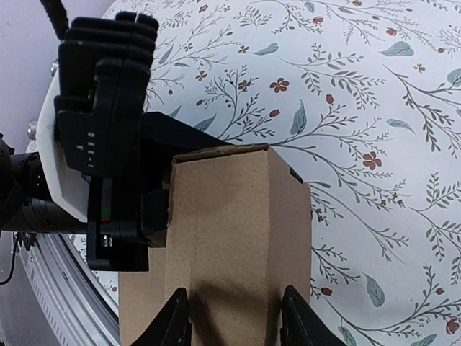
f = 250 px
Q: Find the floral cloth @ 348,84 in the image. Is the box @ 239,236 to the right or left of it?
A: left
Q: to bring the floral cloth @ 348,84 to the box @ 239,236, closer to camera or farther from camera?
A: closer
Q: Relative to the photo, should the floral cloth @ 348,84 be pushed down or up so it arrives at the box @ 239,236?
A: down
